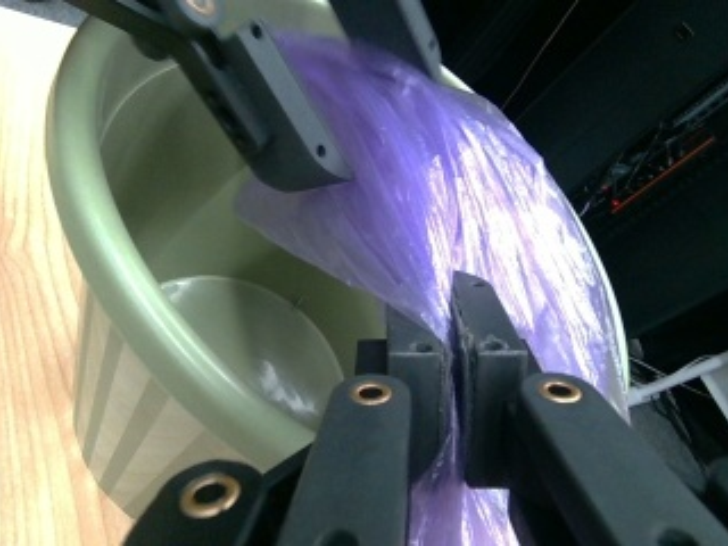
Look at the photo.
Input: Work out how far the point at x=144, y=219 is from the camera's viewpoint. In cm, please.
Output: 24.8 centimetres
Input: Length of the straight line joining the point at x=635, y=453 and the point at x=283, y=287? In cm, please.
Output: 32.0 centimetres
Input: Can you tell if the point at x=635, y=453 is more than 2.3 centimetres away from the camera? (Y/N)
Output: Y
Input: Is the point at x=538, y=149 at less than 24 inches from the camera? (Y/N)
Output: N
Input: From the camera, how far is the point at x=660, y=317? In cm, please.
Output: 150.1 centimetres
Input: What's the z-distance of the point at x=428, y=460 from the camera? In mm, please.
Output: 79 millimetres
